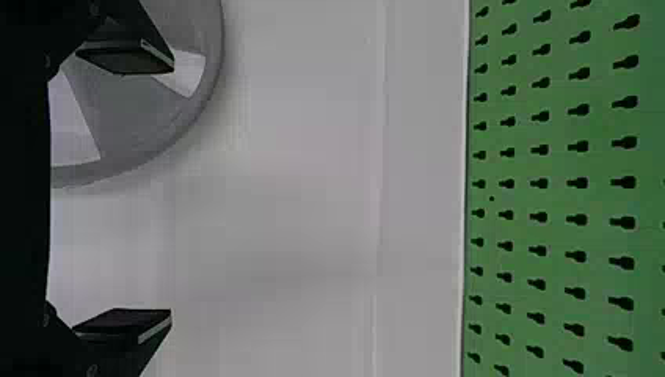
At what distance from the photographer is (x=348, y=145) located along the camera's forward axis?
46.2 centimetres

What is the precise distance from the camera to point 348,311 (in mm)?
464

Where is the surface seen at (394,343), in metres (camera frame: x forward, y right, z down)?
(0.513, 0.092, 0.230)

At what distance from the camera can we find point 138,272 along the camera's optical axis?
1.071 feet

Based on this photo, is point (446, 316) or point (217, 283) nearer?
point (217, 283)

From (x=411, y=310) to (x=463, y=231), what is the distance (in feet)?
0.567

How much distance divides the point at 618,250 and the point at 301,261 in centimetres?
39.7

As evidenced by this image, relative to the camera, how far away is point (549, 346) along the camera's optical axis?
0.481 m

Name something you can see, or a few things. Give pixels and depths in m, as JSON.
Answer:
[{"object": "wheel", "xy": [132, 110], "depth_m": 0.309}]

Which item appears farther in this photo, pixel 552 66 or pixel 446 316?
pixel 446 316

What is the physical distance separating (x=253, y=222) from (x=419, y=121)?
1.012 feet

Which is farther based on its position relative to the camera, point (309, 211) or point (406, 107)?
point (406, 107)

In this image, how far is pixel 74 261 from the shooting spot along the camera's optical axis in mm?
300

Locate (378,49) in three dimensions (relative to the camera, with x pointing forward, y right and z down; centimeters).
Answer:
(49.1, 6.5, -20.7)

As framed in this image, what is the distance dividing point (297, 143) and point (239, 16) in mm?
158

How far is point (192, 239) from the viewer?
0.353 meters

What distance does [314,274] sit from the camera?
0.433 meters

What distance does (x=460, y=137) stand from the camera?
596mm
